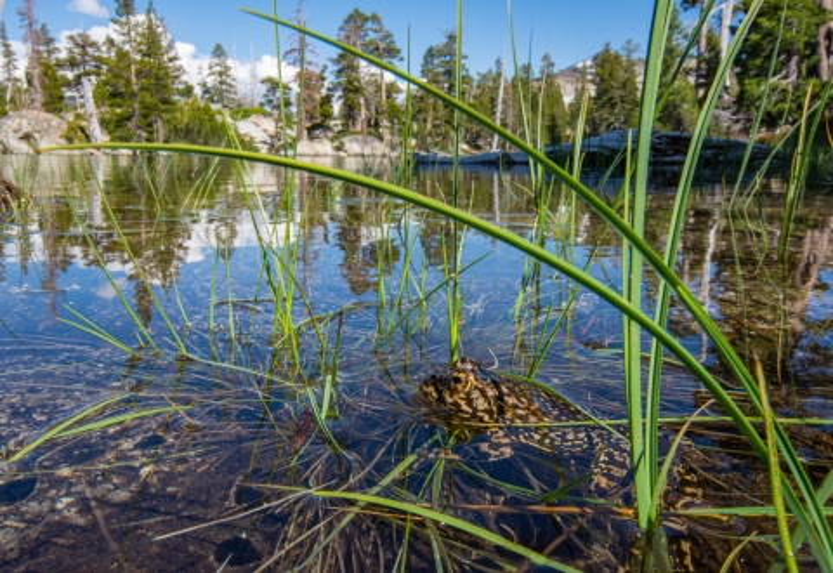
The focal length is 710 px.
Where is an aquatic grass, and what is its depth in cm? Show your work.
Location: (115, 289)
Opposite edges: (65, 190), (134, 355)
Apparent size = √((134 - 65)² + (355 - 190)²) = 179 px
True size ≈ 12.0 cm
Depth = focal length · true size / apparent size = 710 · 12.0 / 179 = 47.6 cm
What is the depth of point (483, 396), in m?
0.445
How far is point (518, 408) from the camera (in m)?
0.444
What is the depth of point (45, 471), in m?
0.422
